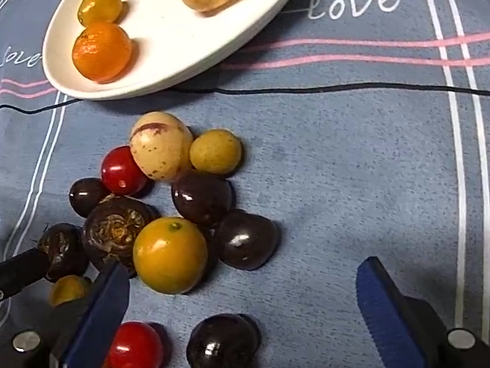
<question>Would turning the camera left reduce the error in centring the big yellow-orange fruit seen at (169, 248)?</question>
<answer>Yes.</answer>
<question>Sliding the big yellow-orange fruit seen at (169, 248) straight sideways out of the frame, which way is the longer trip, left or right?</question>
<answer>Right.</answer>
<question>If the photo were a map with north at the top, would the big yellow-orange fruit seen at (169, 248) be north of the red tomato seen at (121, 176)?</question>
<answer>No.</answer>
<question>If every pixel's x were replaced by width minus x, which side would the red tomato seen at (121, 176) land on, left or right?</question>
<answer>Right.</answer>
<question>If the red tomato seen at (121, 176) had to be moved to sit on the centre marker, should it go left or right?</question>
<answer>Right.</answer>
